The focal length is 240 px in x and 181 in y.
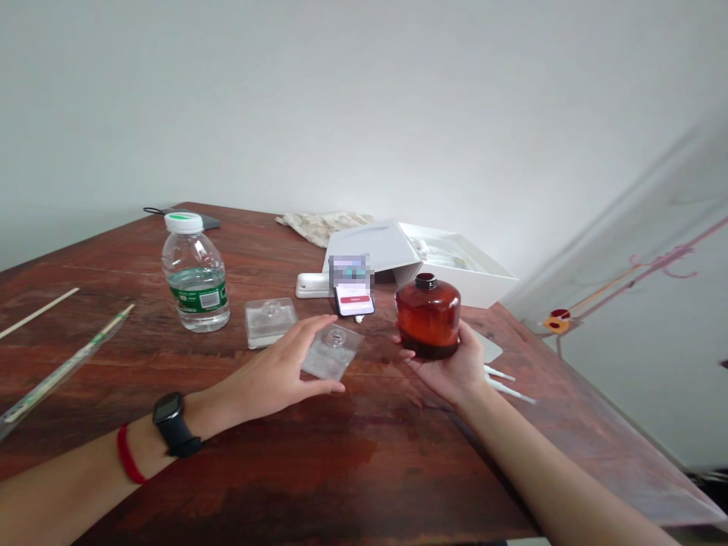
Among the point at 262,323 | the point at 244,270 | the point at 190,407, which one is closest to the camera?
the point at 190,407

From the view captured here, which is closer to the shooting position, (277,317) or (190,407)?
(190,407)

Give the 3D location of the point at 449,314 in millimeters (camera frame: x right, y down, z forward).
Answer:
(96, 63, 276)

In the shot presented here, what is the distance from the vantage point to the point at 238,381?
0.722ft

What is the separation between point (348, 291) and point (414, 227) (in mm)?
426

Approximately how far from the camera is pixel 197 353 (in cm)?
30.0

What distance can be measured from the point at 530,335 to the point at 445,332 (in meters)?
0.359

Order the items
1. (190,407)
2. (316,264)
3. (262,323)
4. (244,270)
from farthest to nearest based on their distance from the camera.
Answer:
(316,264) → (244,270) → (262,323) → (190,407)

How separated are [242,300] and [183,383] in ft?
0.594

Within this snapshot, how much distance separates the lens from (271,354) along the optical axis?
0.832 ft

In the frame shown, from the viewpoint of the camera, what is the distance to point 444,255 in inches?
26.38

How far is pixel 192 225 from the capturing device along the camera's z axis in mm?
232

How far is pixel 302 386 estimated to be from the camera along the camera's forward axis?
251 mm

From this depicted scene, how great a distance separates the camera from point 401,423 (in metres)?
0.290

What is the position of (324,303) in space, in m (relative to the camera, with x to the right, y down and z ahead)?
(-0.077, 0.079, 0.453)

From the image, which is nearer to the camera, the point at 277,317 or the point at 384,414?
the point at 384,414

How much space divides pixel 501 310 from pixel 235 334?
575mm

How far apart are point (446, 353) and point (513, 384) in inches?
7.12

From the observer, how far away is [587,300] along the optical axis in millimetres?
1142

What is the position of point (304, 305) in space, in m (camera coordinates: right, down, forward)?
(-0.113, 0.082, 0.440)

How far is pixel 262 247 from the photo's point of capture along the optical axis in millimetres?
621

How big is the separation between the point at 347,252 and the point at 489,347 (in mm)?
373
